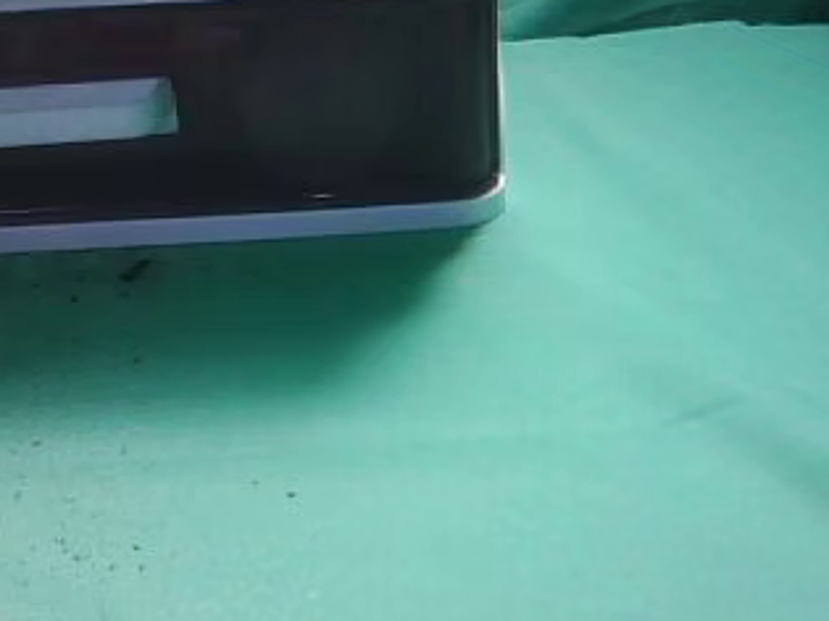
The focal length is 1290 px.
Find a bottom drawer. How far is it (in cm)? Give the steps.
Location: (69, 111)
Edge pixels: (68, 11), (84, 242)
Span in pixels = √((84 − 68)² + (242 − 11)²) = 232 px
True span ≈ 8.6 cm
Distance from the camera = focal length × true span / span in pixels = 1290 × 8.6 / 232 = 47.8 cm
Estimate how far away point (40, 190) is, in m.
0.482
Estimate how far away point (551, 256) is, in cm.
48.7
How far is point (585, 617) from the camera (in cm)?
33.6
